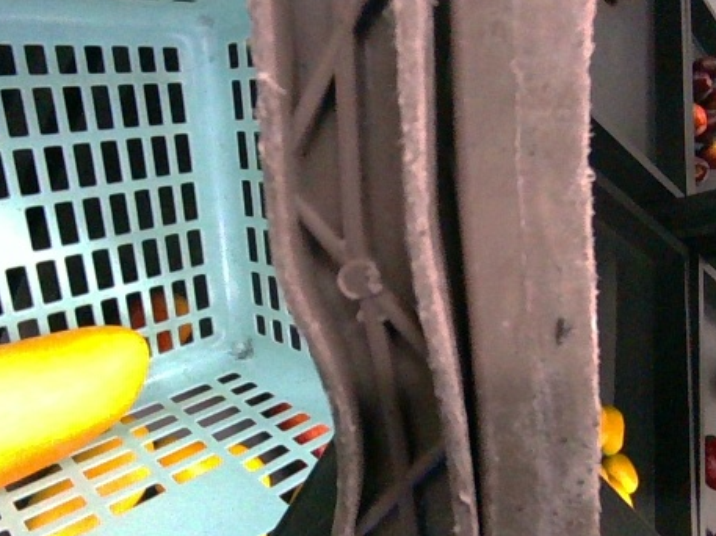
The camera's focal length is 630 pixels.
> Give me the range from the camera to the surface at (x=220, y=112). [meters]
Roughly 0.348m.
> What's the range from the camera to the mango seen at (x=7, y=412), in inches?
Close to 10.4in.
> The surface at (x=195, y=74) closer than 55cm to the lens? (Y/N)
Y
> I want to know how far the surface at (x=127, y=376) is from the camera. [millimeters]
301mm.
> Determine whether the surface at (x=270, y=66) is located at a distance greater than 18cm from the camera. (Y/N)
N
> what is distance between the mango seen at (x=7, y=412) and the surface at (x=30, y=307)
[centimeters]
About 6.3cm apart.
